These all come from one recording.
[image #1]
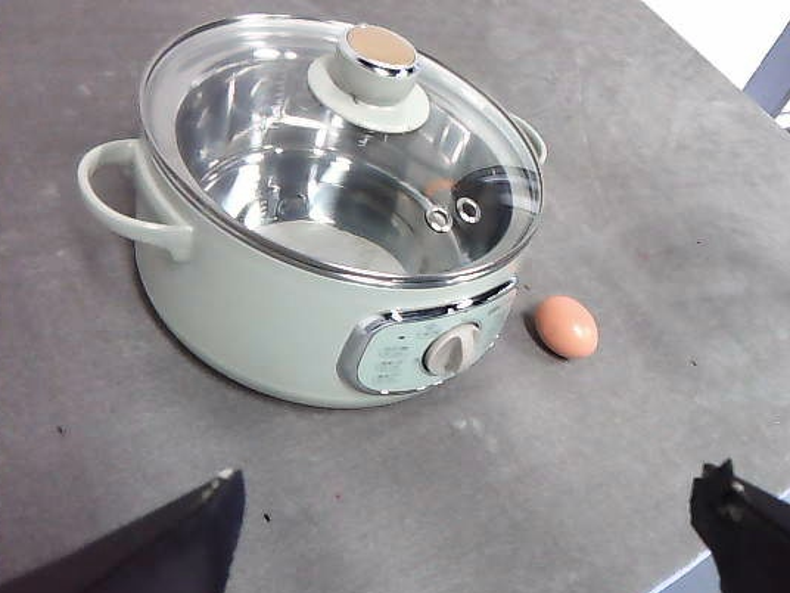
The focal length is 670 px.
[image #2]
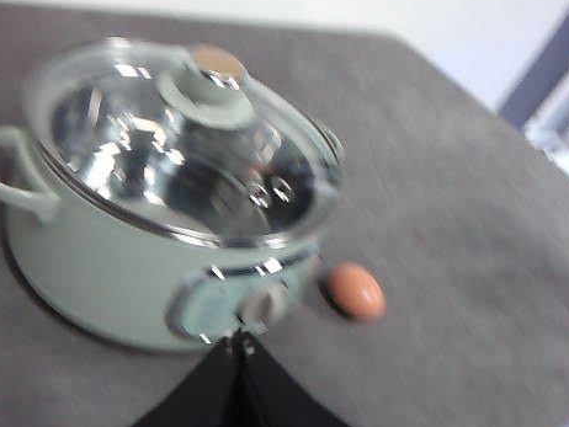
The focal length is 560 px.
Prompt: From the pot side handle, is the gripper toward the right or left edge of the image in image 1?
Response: right

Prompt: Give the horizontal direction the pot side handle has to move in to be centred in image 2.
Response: right

